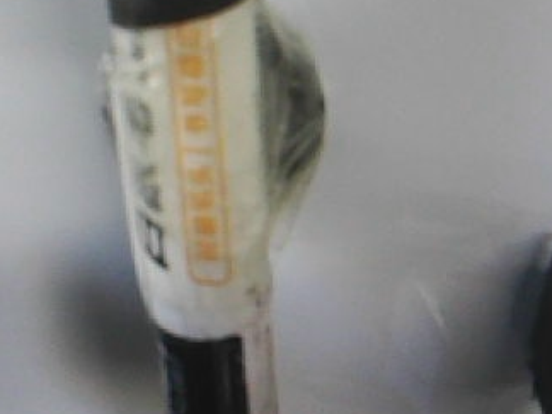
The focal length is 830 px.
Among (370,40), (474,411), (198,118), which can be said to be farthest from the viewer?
(474,411)

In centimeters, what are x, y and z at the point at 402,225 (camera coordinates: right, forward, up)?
(1.8, 12.3, -0.3)

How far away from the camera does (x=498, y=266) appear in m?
0.125

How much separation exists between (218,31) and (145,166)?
0.018 metres

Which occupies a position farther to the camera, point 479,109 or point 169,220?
point 479,109

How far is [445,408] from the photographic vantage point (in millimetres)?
138

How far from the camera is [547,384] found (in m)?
0.107

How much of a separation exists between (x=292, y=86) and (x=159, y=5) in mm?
28

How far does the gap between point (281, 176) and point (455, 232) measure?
31 mm

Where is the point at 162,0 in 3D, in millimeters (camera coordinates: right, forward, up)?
(-11, 81, 20)

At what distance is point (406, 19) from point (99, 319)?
0.221 ft

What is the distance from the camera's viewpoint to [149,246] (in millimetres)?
98

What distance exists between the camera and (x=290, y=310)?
13.2 cm

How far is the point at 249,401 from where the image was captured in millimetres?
107

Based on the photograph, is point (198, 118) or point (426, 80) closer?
point (198, 118)

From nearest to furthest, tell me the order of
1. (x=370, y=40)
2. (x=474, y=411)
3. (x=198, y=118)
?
1. (x=198, y=118)
2. (x=370, y=40)
3. (x=474, y=411)

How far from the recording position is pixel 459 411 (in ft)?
0.454

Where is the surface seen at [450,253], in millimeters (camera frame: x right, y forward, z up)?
(26, 125, -7)

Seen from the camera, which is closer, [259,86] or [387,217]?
[259,86]

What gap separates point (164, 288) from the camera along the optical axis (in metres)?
0.099

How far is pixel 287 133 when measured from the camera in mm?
104

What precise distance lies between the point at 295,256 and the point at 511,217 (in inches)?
1.25
